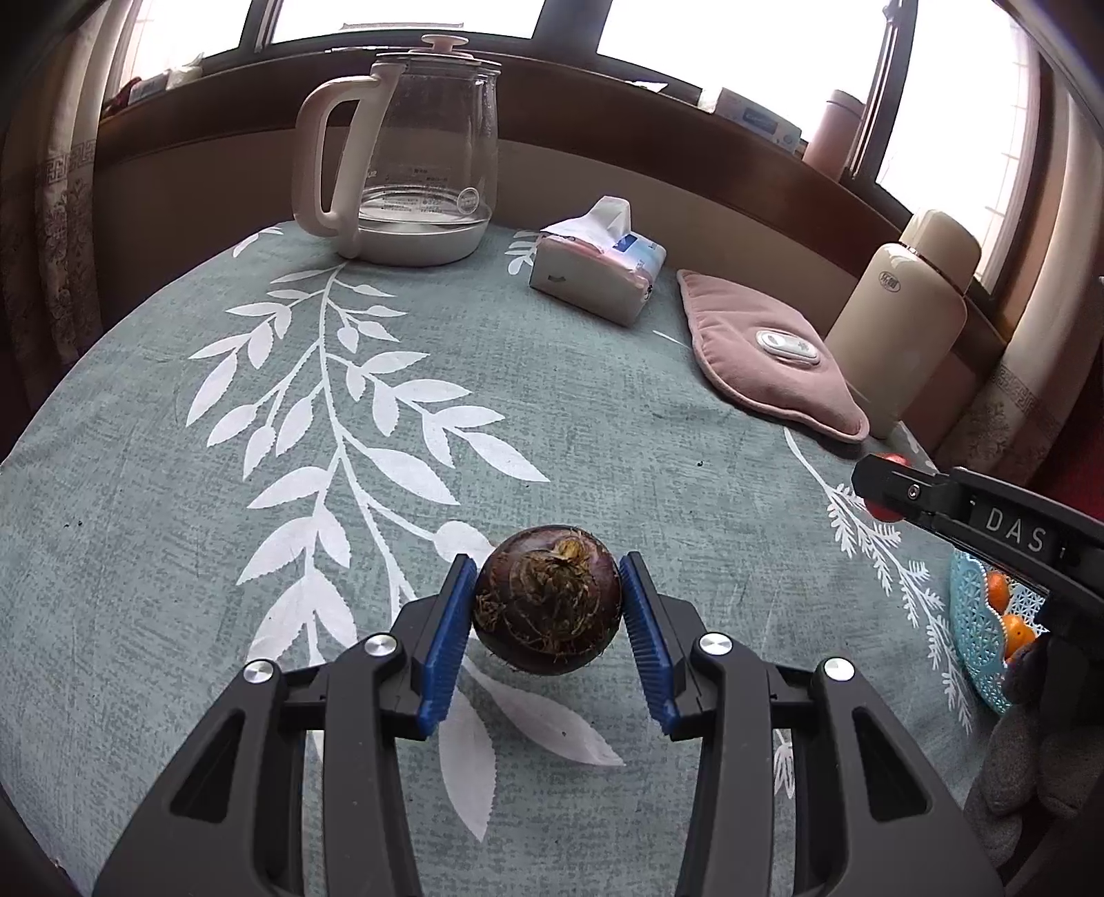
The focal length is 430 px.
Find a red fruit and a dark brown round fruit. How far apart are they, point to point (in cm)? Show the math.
Red fruit: at (875, 512), depth ~ 14.5 cm
Dark brown round fruit: at (546, 611), depth ~ 10.1 cm
Difference in the image plane ~ 14.6 cm
Depth difference = 14.5 - 10.1 = 4.4 cm
Straight-line distance = sqrt(difference in the image plane**2 + depth difference**2) = sqrt(14.6**2 + 4.4**2) = 15.2 cm
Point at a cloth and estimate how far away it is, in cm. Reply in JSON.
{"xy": [496, 409], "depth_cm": 21.2}
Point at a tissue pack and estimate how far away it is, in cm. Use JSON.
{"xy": [592, 263], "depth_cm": 30.2}
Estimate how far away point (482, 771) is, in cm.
10.1
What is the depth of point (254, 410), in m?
0.166
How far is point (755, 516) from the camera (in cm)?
20.9
